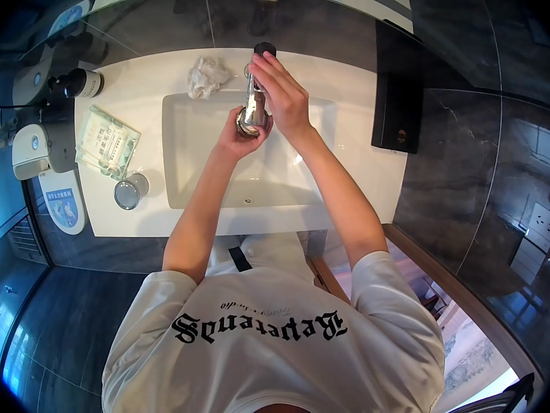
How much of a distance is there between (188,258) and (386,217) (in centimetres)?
71.4

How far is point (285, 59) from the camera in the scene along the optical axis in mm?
456

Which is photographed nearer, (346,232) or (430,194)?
(346,232)

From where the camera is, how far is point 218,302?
29.9 cm

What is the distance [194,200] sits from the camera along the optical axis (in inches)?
14.99

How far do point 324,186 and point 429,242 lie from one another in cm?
46.5

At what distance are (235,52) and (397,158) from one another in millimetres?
619

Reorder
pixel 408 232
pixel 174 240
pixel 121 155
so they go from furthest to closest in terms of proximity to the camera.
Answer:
pixel 408 232 → pixel 121 155 → pixel 174 240

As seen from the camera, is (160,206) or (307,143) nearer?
(307,143)

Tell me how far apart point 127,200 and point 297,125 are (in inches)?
17.18

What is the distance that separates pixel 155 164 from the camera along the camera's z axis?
49.5 cm

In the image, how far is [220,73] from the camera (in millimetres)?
413

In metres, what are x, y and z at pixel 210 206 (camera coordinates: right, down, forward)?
(-0.121, 0.000, 0.388)

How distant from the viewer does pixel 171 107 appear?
0.49 metres

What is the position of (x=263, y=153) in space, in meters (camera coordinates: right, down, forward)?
(-0.039, -0.177, 0.691)

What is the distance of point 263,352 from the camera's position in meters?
0.20

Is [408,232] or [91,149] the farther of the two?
[408,232]

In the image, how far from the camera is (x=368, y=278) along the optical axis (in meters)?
0.31

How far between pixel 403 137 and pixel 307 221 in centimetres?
42.0

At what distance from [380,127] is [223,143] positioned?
45.3 cm

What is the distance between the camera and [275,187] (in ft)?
2.24

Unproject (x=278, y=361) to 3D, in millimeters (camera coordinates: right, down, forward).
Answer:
(4, 176, 193)

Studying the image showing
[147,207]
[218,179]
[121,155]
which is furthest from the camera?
[147,207]
